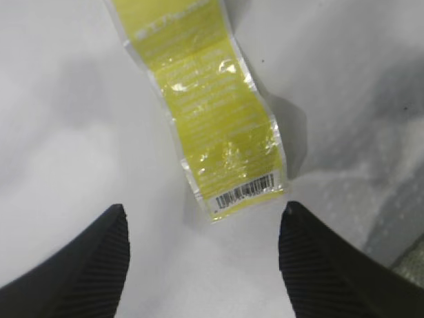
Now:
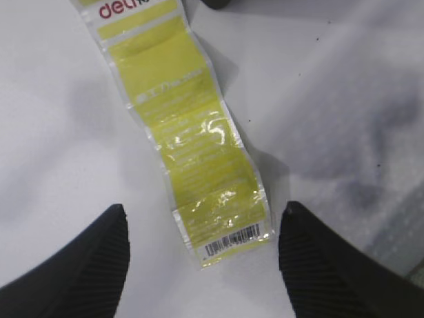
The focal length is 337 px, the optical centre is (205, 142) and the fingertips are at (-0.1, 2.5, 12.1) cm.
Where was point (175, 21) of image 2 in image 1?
out of view
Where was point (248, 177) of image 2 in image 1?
[262, 122]
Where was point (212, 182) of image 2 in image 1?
[222, 128]
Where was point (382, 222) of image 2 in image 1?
[407, 171]
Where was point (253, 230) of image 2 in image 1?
[267, 180]
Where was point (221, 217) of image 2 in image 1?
[233, 166]
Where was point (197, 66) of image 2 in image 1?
out of view
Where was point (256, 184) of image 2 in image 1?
[270, 129]
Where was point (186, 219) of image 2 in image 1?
[195, 168]
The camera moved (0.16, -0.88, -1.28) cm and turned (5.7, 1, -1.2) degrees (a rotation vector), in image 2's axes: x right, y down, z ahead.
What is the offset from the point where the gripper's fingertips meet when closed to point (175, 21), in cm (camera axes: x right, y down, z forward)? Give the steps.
Same point in image 1: out of view, so can't triangulate
Depth ≈ 14.2 cm
Right of the camera = (x − centre x) × depth / focal length = (175 − 205) × 14.2 / 337 = -1.3 cm
Down from the camera = (y − centre y) × depth / focal length = (21 − 142) × 14.2 / 337 = -5.1 cm
Offset = (right, down, depth) − fingertips = (-1.3, -5.1, 14.2) − (-0.1, 2.5, 12.1) = (-1.2, -7.6, 2.1) cm
Would the fingertips close on that exact spot? no
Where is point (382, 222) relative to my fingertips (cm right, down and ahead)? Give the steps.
Same point in image 1: (407, 171)
Lens distortion: small
Without the rotation = (407, 171) rotated by (-5.7, -1, 1.2) degrees = (401, 209)
Parallax in x = 401 − 382 = 19 px
Pixels from centre = 401 − 205 = 196 px
Depth = (focal length × move right − pixels from centre × move ahead) / parallax = (337 × 0.16 − 196 × (-1.28)) / 19 = (53.92 − (-250.88)) / 19 = 304.8 / 19 = 16.0 cm
Right of the camera = (x − centre x) × depth / focal length = (382 − 205) × 16.0 / 337 = 8.4 cm
Down from the camera = (y − centre y) × depth / focal length = (222 − 142) × 16.0 / 337 = 3.8 cm
Offset = (right, down, depth) − fingertips = (8.4, 3.8, 16.0) − (-0.1, 2.5, 12.1) = (8.5, 1.3, 3.9) cm
Would the fingertips close on that exact spot? no
